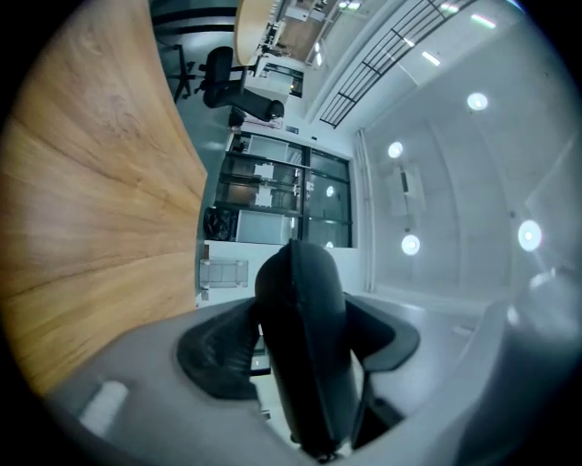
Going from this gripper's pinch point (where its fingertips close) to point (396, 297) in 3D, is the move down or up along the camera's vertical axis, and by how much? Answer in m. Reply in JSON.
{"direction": "down", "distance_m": 1.802}

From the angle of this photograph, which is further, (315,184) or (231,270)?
(315,184)

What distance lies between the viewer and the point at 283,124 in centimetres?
381.3

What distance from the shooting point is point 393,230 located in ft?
12.63

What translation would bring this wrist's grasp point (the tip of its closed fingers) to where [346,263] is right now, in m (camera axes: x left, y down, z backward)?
(-1.497, 0.962, -3.891)

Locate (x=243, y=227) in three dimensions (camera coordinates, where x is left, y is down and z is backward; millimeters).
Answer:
(1421, -87, -3434)

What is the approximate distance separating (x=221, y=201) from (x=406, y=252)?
5063 millimetres

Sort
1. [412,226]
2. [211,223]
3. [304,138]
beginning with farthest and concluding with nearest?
[304,138] > [412,226] > [211,223]

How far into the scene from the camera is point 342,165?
489.3cm

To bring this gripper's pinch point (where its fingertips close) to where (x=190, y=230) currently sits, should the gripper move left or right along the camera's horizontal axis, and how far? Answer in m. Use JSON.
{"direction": "left", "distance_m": 0.550}

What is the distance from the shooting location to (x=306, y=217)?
13.157 ft

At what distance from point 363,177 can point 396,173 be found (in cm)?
115.9

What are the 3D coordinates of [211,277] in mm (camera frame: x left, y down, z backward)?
(1825, 991, -2541)

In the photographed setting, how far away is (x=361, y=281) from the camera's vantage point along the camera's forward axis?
13.322 feet

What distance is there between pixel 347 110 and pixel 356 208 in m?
3.47

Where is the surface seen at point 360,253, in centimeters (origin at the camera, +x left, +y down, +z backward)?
(-208.1, 76.7, -428.2)

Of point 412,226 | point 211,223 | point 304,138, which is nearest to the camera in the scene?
point 211,223

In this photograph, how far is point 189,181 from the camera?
508mm

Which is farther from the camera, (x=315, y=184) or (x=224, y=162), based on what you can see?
(x=315, y=184)

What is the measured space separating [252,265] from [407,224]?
445.8 cm

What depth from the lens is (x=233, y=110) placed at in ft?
9.06

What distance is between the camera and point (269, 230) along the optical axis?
12.057ft

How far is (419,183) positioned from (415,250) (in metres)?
1.97

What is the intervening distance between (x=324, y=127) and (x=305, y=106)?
107.9cm

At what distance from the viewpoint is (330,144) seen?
14.394 ft

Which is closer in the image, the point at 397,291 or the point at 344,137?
the point at 397,291

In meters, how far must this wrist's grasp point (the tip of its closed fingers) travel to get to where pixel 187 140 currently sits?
0.67
